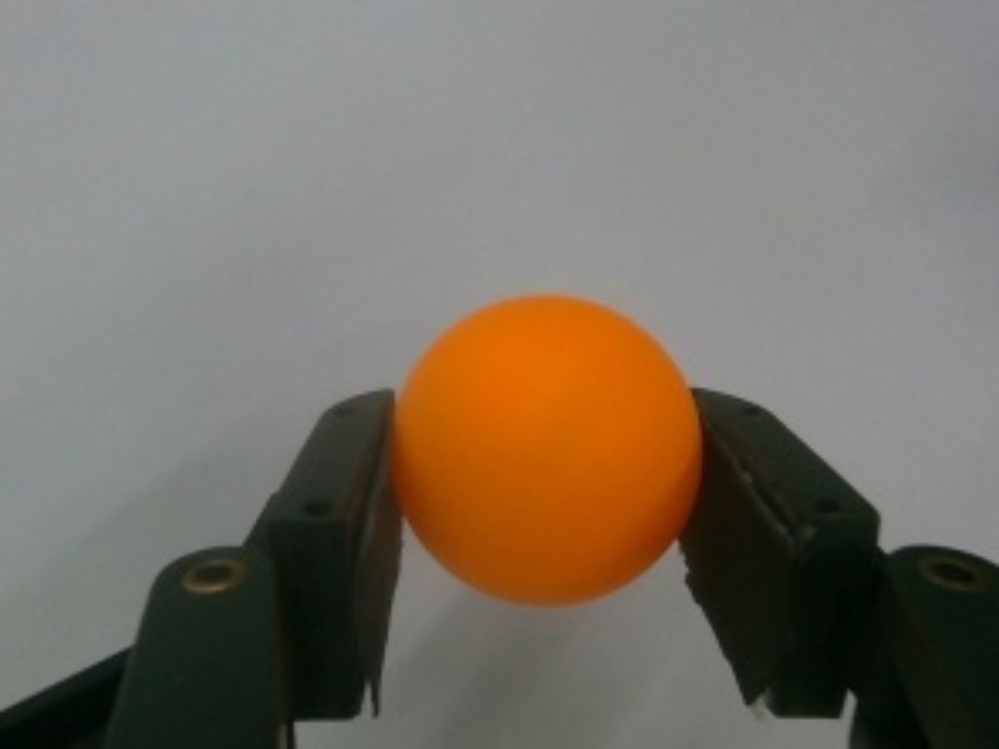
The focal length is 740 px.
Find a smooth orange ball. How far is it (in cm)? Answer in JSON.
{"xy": [545, 470], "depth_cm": 7.1}
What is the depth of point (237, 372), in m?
0.174
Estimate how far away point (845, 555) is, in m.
0.068
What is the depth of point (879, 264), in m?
0.215
